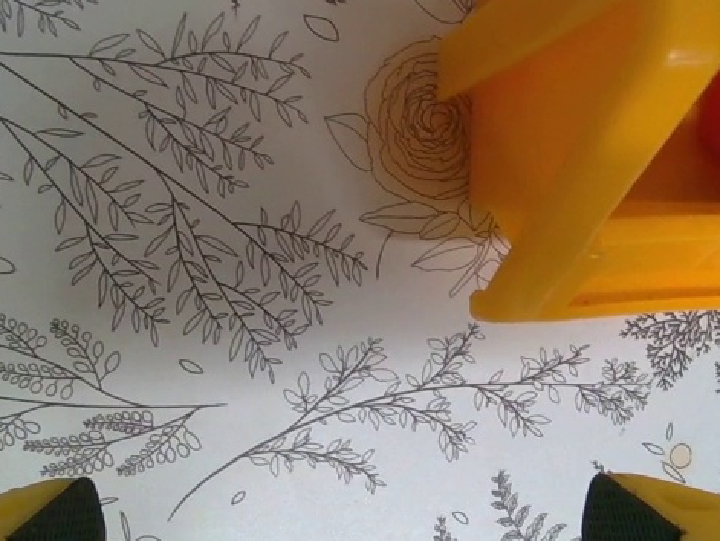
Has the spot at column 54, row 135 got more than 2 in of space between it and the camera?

Yep

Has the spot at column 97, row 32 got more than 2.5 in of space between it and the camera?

Yep

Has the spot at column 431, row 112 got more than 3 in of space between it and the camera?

Yep

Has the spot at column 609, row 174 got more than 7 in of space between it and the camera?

Nope

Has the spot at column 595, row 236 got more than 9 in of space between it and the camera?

Nope

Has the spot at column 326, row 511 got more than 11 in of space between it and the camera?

Nope

